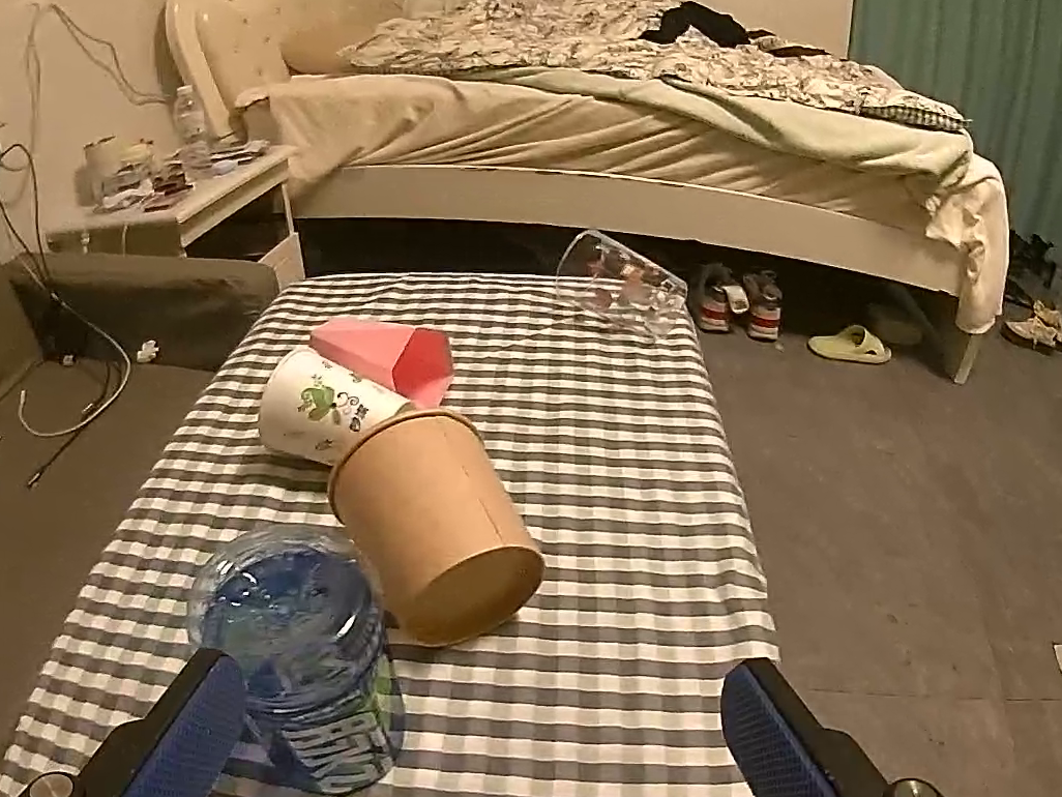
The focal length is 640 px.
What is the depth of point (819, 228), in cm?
124.8
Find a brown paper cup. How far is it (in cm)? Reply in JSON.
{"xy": [442, 540], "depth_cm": 27.0}
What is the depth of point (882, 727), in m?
0.754
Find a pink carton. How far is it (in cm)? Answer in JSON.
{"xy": [408, 358], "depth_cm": 41.0}
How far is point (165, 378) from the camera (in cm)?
86.9
